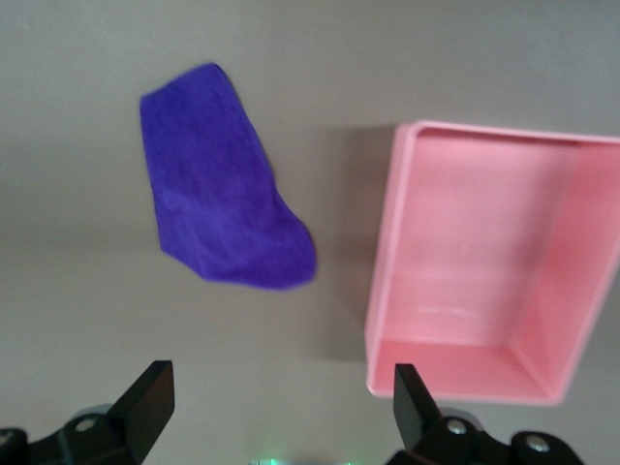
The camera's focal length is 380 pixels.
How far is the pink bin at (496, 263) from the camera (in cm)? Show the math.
True span ≈ 32.5 cm
Edge pixels: (482, 400), (506, 129)
Span in the image = √((506 - 482)² + (400 - 129)²) = 272 px
Distance = focal length × true span / span in the image = 380 × 32.5 / 272 = 45.4 cm
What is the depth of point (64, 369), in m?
0.558
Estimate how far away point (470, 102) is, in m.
0.422
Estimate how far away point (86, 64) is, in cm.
40.6
